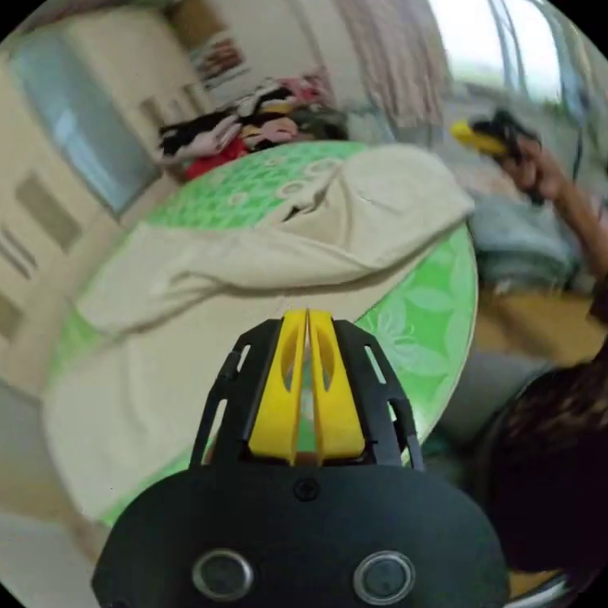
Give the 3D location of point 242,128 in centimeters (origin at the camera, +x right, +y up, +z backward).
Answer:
(-49.6, 146.0, -152.9)

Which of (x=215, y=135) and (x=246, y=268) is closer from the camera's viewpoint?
(x=246, y=268)

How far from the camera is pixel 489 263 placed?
59.8 cm

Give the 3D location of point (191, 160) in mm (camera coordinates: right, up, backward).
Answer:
(-728, 953, -1217)

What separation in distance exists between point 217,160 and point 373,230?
57.43 inches

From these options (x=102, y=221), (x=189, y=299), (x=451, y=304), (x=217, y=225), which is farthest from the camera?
(x=102, y=221)

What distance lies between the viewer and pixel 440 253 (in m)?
0.33

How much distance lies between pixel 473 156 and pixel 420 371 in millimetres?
2548

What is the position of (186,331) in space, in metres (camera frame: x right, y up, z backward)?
(-0.207, -0.047, -0.365)

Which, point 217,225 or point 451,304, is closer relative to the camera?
point 451,304

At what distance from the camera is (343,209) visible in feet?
1.29

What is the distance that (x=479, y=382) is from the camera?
41.2 cm

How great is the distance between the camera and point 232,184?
73.1 centimetres

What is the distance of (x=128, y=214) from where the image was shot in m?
1.09

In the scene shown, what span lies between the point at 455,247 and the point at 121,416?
0.66 m

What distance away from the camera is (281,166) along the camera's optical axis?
69.9 centimetres

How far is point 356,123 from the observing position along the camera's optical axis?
1.47 metres

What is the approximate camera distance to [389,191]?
0.40 meters

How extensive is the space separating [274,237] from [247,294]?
10.6cm

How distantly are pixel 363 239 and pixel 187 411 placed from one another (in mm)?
374

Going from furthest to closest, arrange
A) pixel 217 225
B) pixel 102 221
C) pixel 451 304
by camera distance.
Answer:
pixel 102 221 → pixel 217 225 → pixel 451 304

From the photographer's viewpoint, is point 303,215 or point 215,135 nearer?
point 303,215

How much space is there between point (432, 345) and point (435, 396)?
6.4 centimetres
